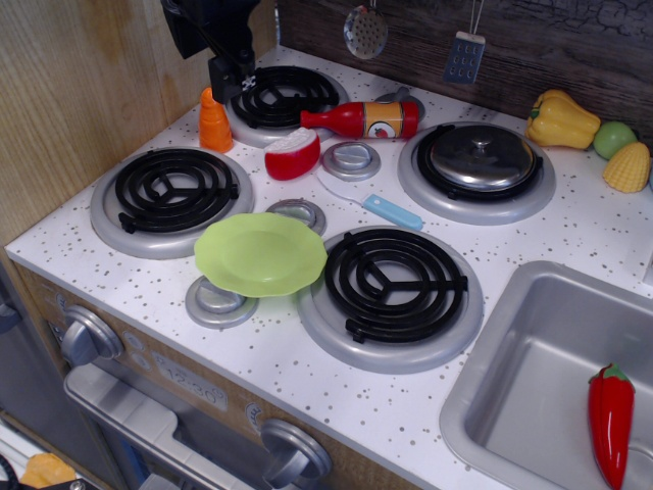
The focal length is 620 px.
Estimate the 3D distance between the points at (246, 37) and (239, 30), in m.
0.007
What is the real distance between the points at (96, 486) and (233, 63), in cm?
26.9
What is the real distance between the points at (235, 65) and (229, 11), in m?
0.034
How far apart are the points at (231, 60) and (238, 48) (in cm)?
0.9
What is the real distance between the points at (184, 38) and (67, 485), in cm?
32.3
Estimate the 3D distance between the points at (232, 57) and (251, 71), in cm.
2.2
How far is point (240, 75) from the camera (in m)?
0.420
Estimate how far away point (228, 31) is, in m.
0.408
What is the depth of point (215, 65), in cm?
41.7
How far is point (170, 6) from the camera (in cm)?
43.0
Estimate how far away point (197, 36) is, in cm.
47.5
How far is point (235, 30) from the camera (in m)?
0.409
